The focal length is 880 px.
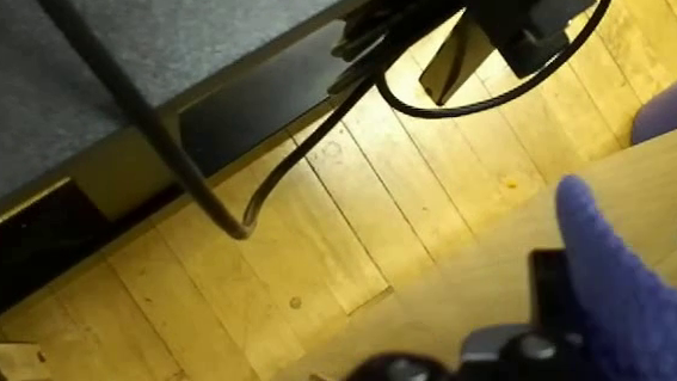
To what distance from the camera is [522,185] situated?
1.063m

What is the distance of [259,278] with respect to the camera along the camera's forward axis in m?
1.008

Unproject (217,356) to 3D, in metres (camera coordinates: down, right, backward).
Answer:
(0.182, -0.128, -0.995)

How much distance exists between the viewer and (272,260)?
3.321ft

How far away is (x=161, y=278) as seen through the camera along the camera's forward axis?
993 mm

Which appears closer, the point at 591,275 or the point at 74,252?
the point at 591,275

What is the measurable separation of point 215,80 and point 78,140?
33mm

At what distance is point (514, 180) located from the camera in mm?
1062

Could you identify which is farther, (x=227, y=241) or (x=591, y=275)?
(x=227, y=241)

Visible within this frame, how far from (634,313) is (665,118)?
904 millimetres

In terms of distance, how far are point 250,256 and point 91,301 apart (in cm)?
16.6

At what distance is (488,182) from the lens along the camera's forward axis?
1.057 metres

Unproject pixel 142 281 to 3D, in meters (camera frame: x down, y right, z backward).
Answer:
(0.098, -0.203, -0.989)

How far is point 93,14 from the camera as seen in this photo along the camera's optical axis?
204 mm

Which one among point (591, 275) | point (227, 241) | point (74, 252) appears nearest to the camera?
point (591, 275)

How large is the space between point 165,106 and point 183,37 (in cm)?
1.6

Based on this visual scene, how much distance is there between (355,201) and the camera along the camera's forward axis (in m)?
1.032

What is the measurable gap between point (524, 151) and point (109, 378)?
0.534 m

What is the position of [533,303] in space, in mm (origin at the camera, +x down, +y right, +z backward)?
(19, 32, -141)

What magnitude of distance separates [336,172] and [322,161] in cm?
1.9

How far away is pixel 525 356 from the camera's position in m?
0.121

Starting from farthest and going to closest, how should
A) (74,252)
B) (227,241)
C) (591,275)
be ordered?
(227,241)
(74,252)
(591,275)
